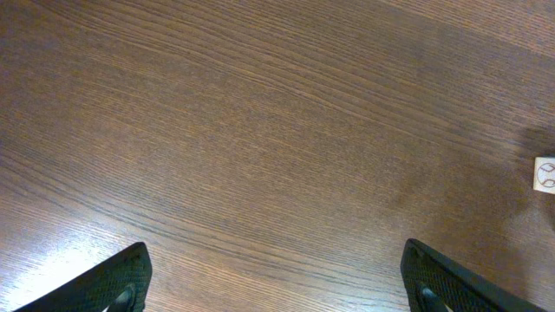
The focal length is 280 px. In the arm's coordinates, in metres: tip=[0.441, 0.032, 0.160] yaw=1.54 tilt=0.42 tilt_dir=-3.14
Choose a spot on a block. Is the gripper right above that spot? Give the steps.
Block: pixel (542, 173)
Spot straight below the gripper: (280, 186)
Error right in the picture ≈ 0.234 m
Error up in the picture ≈ 0.014 m
Picture right, in the arm's axes = (cos(yaw), sin(yaw)) = (cos(1.54), sin(1.54)) = (0.031, 1.000)
Picture up, in the arm's axes = (-sin(yaw), cos(yaw)) = (-1.000, 0.031)
Move = error right × picture right + error up × picture up = 0.234 × (0.031, 1.000) + 0.014 × (-1.000, 0.031) = (-0.007, 0.234) m
New position = tip + move = (0.441, 0.032) + (-0.007, 0.234) = (0.434, 0.266) m
Length of the move = √((-0.007)² + 0.234²) = 0.234 m
Lined up (within 0.02 m)? 0.234 ≥ 0.02, so no
